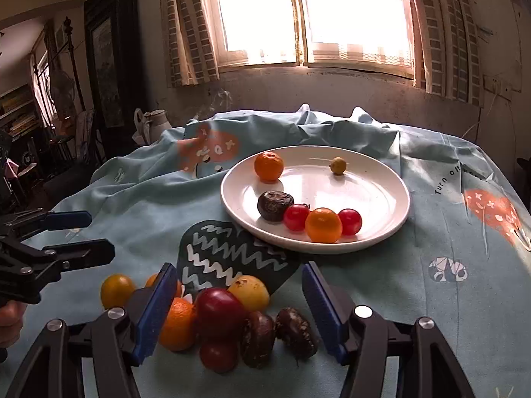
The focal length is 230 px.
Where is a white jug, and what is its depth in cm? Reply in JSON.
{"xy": [158, 119], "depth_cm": 100.0}
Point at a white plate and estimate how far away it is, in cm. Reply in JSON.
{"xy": [357, 195], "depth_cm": 30.2}
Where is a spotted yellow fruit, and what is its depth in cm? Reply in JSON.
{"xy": [250, 293], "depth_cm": 17.6}
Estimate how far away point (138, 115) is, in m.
1.198
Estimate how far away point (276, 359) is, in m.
0.152
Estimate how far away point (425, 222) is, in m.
0.221
